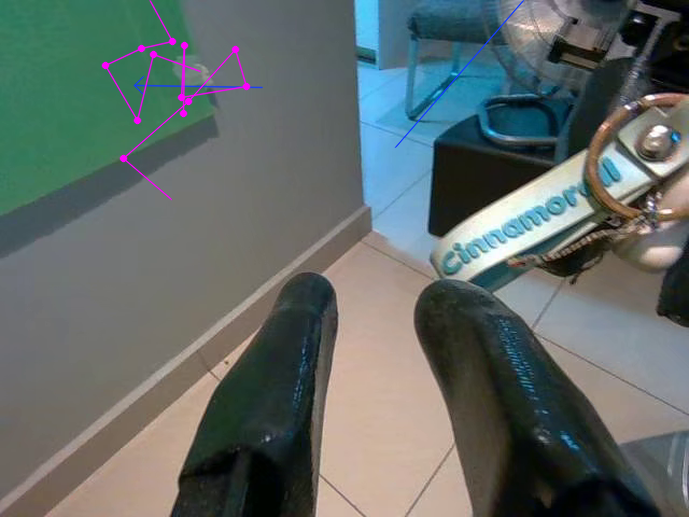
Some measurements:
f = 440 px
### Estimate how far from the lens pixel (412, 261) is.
117.0 cm

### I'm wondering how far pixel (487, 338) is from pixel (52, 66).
60.5 cm

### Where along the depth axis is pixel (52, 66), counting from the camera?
49.5 cm

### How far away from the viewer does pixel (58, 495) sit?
79.3 cm

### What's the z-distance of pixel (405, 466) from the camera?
83.3 cm

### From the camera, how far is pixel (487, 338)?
7.1 cm

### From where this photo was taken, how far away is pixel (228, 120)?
72.6 cm

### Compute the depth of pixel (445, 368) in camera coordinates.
8.7 cm

